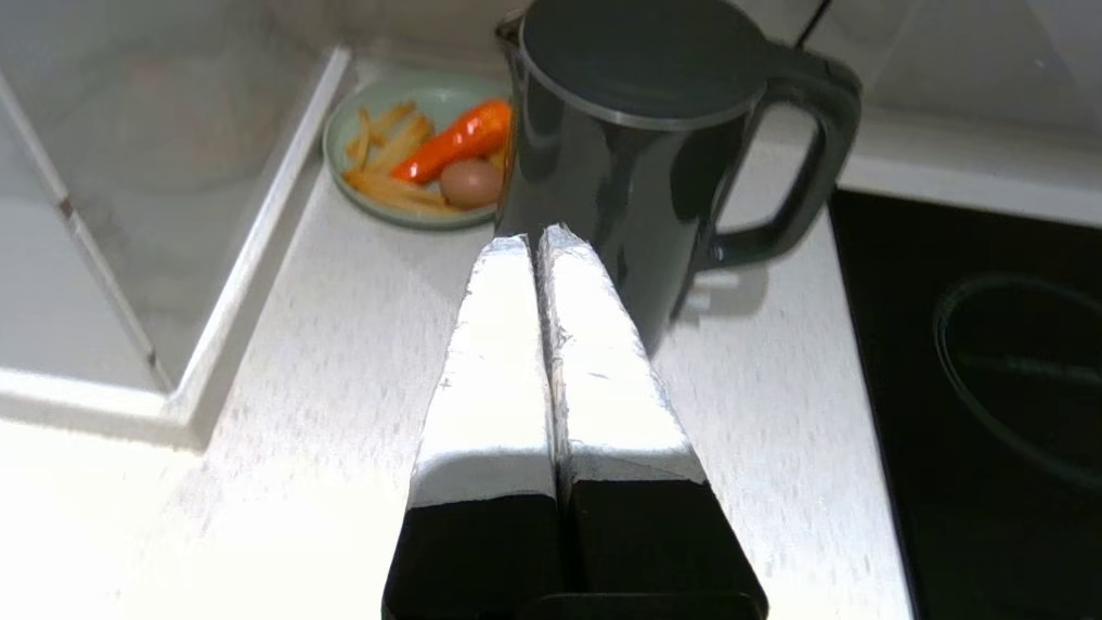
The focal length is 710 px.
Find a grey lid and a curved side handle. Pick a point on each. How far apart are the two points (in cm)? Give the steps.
Grey lid: pixel (645, 48), depth: about 36.7 cm
Curved side handle: pixel (813, 82), depth: about 36.2 cm
Gap across the image: about 8.8 cm
Depth gap = 36.7 - 36.2 = 0.5 cm
Total distance = sqrt(gap across the image^2 + depth gap^2) = sqrt(8.8^2 + 0.5^2) = 8.8 cm
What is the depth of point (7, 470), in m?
0.449
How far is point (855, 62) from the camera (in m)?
0.628
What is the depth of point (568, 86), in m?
0.349
